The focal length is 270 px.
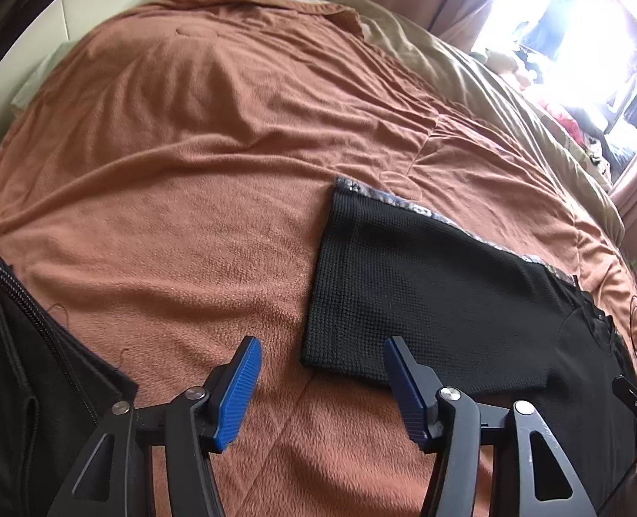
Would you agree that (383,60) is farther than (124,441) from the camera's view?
Yes

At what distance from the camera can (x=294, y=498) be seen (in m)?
0.086

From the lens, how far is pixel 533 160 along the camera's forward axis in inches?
18.25

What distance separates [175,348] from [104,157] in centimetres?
17.0

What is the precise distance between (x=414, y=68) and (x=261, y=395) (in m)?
0.679

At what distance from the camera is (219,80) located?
19.6 centimetres

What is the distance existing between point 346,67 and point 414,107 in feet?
0.439

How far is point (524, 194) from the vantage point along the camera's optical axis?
0.331 m

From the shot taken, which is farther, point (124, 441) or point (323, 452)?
point (323, 452)

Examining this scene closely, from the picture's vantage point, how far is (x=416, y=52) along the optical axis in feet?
1.632

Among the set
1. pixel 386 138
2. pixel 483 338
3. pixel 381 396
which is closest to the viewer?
pixel 381 396

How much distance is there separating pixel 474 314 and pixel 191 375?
19.0 centimetres

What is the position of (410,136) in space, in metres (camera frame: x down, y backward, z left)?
(-0.168, -0.321, -0.125)

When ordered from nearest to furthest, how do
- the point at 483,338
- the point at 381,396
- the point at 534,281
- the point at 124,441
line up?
1. the point at 124,441
2. the point at 381,396
3. the point at 483,338
4. the point at 534,281

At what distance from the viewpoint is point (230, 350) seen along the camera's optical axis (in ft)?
0.410

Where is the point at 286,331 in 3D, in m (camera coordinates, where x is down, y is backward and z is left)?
(0.039, -0.139, 0.017)

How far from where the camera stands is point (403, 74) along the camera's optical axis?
1.515 feet

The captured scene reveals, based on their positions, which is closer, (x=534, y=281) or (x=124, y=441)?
(x=124, y=441)

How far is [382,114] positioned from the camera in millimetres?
330

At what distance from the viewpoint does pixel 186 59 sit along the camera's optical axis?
176 mm

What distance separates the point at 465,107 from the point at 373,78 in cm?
25.1

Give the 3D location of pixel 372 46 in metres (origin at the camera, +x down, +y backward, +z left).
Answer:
(-0.487, -0.459, -0.121)

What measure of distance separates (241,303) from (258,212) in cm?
7.4
